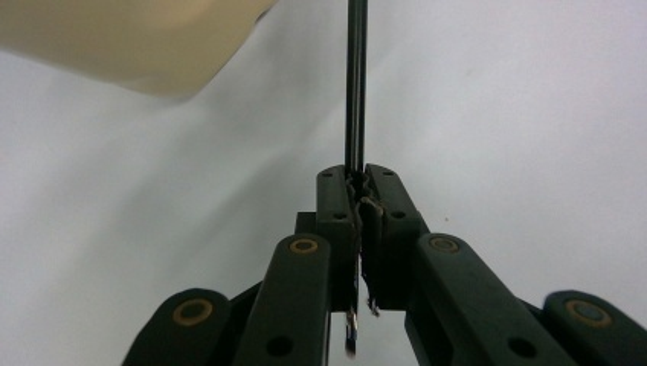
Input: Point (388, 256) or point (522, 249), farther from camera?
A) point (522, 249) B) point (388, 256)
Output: A
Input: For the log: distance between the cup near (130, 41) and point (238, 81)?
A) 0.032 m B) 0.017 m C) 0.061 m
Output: C
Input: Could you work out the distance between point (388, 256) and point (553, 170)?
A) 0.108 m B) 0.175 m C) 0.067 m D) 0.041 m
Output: A
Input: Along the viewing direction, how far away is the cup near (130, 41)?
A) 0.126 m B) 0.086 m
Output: B
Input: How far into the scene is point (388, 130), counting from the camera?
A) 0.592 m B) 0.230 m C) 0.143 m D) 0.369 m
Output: C
